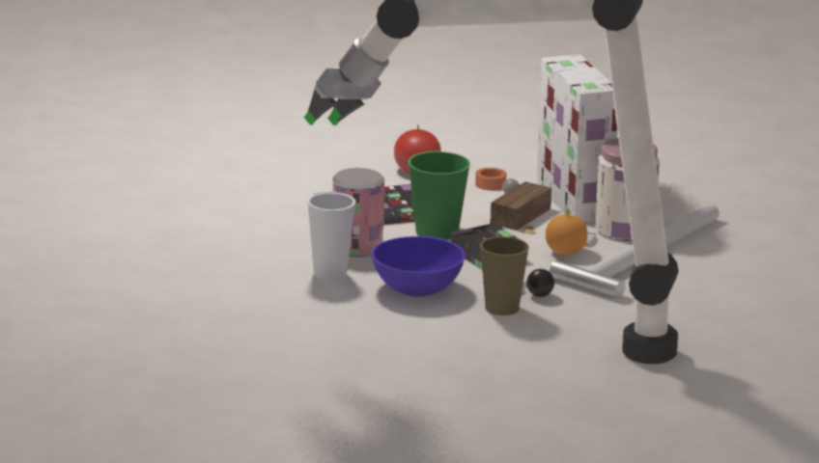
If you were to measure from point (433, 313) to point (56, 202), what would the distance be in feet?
2.163

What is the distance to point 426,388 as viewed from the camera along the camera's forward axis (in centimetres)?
460.5

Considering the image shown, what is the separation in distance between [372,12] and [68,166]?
2.810 feet

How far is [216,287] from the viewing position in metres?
4.887

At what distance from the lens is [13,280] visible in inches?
192.69

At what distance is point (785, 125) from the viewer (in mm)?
5519

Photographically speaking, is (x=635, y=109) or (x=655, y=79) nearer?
(x=635, y=109)

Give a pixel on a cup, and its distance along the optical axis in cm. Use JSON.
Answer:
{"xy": [437, 192], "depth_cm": 502.1}

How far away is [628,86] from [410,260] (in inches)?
20.52

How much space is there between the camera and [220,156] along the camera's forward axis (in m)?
5.340

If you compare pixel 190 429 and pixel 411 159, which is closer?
pixel 190 429

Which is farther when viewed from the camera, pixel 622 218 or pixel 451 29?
pixel 451 29

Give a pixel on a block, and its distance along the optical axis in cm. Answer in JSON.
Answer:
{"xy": [521, 205], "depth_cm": 509.6}

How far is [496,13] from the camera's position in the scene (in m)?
4.572

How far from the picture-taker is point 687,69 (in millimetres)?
5743

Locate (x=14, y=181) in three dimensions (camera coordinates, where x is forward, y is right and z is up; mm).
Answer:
(5227, -582, 73)

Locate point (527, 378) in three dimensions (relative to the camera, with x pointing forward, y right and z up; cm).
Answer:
(464.0, 15.5, -19.3)

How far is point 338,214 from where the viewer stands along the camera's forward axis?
487.5 cm

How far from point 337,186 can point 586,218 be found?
15.64 inches
